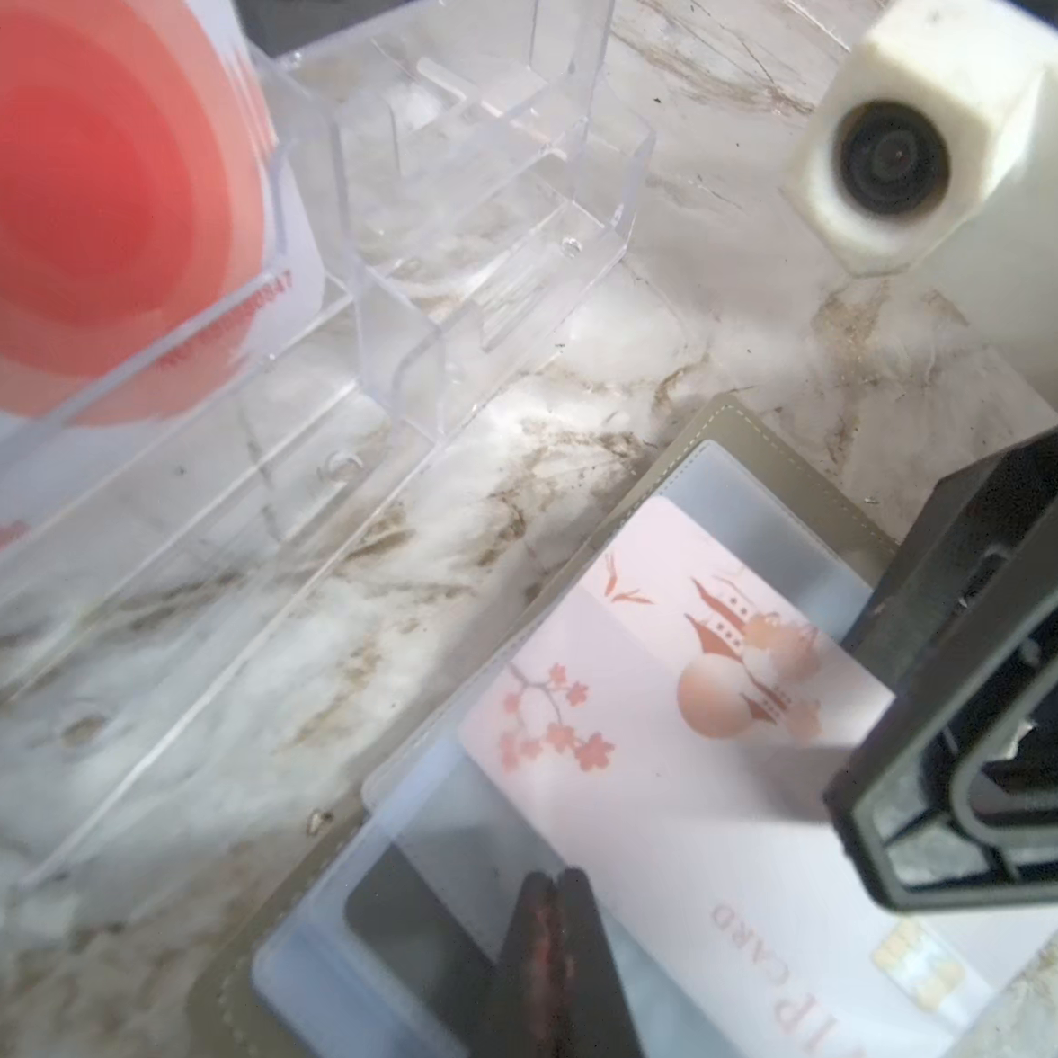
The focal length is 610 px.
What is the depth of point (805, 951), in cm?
9.2
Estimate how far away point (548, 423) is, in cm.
14.7
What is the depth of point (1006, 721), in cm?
7.1
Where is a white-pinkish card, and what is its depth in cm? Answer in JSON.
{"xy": [663, 728], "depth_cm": 10.1}
